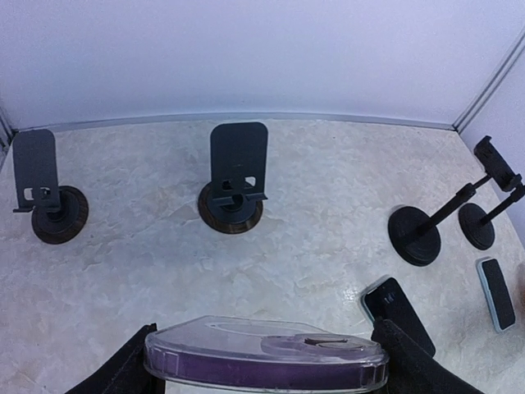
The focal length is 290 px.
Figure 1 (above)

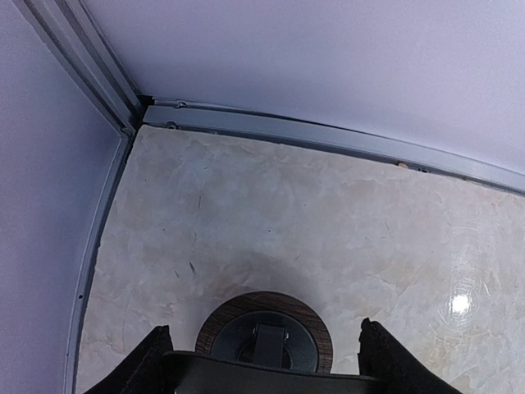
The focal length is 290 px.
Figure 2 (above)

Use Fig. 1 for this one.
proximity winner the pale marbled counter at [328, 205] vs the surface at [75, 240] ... surface at [75, 240]
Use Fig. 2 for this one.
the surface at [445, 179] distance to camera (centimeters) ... 23.1
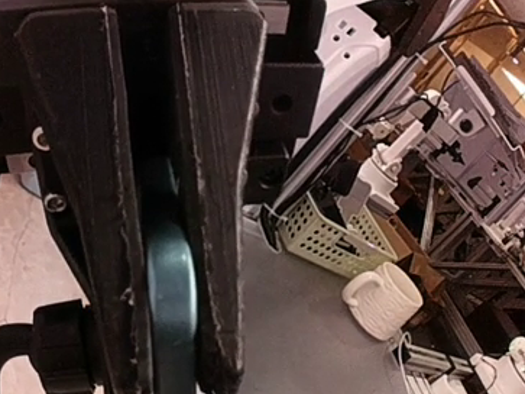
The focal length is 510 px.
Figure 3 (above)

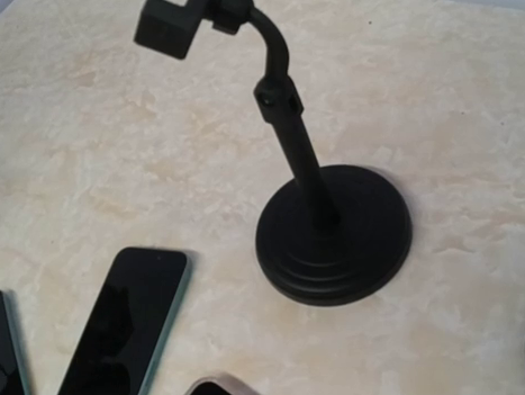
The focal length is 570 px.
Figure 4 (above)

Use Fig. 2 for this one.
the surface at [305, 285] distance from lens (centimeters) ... 20.9
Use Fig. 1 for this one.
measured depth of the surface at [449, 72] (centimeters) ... 57.1
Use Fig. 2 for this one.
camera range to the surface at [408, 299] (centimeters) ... 20.1
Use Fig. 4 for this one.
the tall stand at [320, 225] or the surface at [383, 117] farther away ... surface at [383, 117]
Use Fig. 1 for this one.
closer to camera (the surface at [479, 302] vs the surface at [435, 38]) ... surface at [479, 302]
